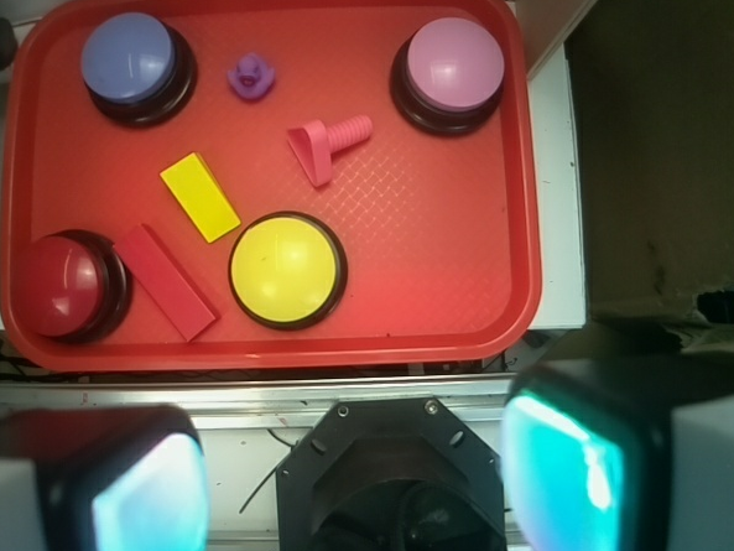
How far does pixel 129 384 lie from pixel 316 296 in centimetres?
15.5

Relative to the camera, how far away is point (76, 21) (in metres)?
0.302

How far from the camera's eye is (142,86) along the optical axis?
276 mm

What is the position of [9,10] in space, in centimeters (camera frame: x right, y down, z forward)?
(-30.0, -22.4, 29.4)

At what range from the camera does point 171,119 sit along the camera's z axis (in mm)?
305

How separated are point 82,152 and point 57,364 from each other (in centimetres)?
16.0

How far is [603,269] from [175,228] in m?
0.325

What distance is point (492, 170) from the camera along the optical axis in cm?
31.7

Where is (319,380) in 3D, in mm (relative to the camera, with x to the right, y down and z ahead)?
(-33, 74, 287)

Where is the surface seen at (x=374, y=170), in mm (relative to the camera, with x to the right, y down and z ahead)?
(6, -80, 312)

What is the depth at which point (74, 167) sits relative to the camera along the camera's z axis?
0.296m

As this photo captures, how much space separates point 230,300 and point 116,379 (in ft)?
0.334

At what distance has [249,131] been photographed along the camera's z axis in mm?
308

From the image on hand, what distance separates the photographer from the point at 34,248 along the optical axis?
25.5cm

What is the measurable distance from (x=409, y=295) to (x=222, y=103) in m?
0.205

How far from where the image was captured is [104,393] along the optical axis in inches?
11.00

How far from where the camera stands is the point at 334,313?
29.9 centimetres

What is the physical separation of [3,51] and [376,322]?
366 millimetres
